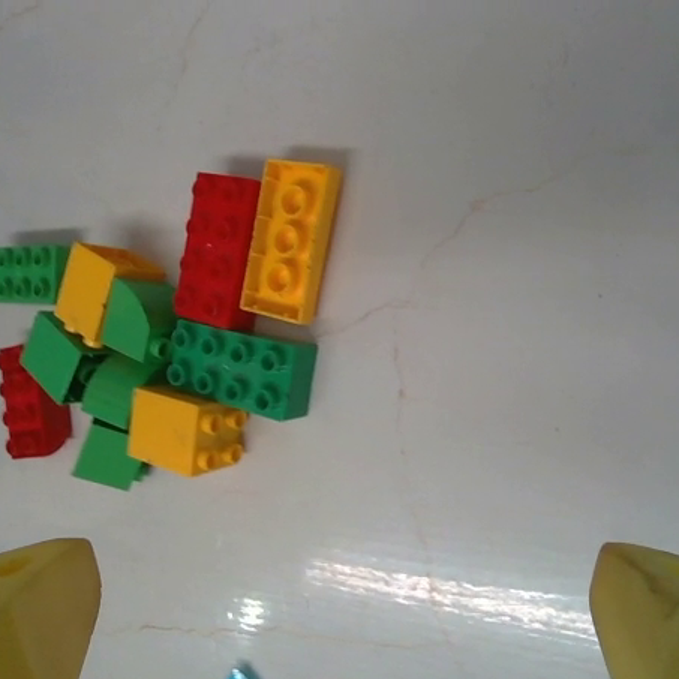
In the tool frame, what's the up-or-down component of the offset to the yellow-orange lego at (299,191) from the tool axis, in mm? The yellow-orange lego at (299,191) is 26 mm up.
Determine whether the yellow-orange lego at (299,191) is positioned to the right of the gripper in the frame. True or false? False
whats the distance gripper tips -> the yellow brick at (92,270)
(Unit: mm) Close to 225 mm.
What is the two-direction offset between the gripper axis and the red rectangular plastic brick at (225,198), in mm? The gripper should go 50 mm to the left and 22 mm up.
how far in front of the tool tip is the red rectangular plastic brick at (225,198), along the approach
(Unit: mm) The red rectangular plastic brick at (225,198): 181 mm.
